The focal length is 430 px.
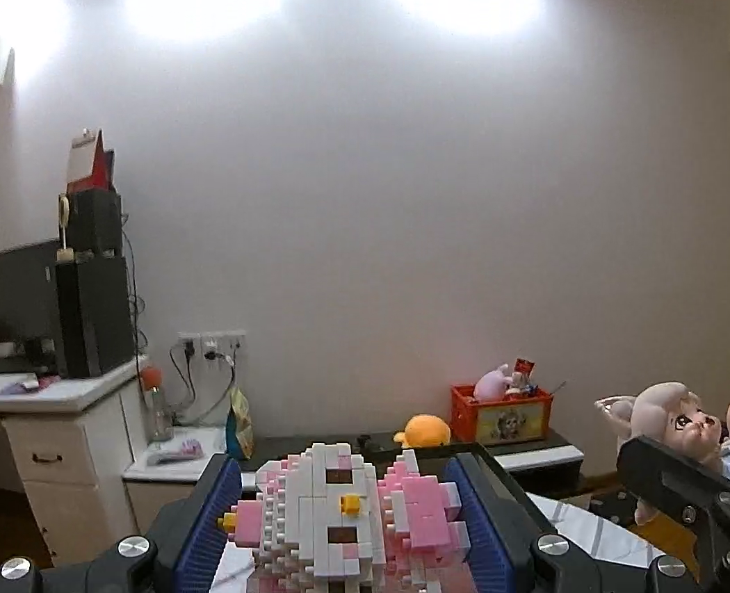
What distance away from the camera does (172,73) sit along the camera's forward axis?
1.345m

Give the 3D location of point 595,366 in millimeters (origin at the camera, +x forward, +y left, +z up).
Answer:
(1585, -964, -260)

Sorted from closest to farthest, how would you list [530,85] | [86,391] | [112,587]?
[112,587]
[86,391]
[530,85]

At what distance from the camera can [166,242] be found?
4.528 feet

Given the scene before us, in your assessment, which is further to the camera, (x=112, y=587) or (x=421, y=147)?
(x=421, y=147)

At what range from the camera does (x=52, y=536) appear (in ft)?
2.862

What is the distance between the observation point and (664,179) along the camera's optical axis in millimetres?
1582

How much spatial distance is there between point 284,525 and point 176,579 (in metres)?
0.028

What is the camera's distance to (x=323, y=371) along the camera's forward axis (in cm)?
146.4

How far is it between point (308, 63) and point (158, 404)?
1317mm

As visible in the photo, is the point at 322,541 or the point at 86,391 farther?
the point at 86,391

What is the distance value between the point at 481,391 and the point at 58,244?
1.463 m

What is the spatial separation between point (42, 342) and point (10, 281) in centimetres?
26.6

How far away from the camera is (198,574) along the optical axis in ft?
0.230

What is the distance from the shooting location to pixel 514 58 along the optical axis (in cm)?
147.6

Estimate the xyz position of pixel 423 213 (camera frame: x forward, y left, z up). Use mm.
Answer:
(1469, -205, 292)

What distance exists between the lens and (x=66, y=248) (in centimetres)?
106.5

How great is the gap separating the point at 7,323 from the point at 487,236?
179.1 cm

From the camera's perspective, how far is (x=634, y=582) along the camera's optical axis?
59 millimetres

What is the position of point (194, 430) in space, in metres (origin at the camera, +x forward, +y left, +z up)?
(1.353, 0.594, -0.457)

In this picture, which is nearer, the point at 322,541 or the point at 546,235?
the point at 322,541

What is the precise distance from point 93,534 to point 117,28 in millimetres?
1872

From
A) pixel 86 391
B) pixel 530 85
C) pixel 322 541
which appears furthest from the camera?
pixel 530 85
